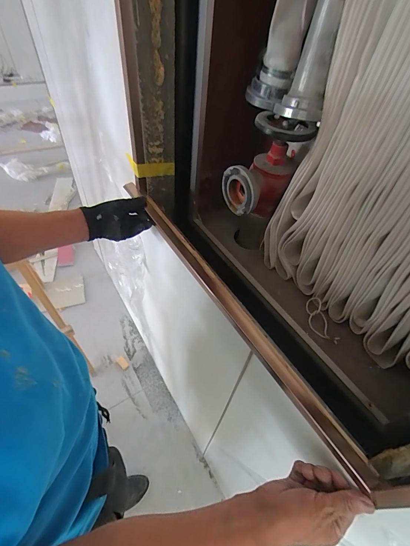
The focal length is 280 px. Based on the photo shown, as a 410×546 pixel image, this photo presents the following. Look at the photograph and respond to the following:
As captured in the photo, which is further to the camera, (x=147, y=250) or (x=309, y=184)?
(x=147, y=250)

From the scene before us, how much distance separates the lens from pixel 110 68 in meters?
0.518

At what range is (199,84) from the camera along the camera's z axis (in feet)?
1.821

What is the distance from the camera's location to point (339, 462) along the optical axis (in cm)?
34.9

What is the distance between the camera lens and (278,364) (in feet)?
1.355

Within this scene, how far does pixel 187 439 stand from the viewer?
1.191 metres

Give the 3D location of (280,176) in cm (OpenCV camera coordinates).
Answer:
(15.7, -20.0, 57.1)

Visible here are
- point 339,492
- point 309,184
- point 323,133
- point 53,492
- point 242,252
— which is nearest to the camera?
point 53,492

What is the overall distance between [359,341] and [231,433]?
382 millimetres

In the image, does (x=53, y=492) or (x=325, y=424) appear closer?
(x=53, y=492)

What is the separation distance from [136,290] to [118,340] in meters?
0.575

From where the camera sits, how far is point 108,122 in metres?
0.638

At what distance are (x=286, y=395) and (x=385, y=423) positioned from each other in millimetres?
175

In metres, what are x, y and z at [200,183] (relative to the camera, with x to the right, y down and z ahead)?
(-0.012, -0.242, 0.740)

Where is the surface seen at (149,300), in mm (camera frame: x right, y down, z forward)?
(-200, 99, 985)

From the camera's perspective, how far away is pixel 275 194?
1.987ft

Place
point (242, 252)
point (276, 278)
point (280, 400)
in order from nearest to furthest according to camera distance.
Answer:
point (280, 400) < point (276, 278) < point (242, 252)

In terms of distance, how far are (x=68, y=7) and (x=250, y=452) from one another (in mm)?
1065

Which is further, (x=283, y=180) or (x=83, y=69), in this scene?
(x=83, y=69)

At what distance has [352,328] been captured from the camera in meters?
0.557

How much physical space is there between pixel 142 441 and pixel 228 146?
1201 mm

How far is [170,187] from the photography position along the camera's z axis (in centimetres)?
70.0

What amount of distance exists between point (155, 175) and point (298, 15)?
0.377 m
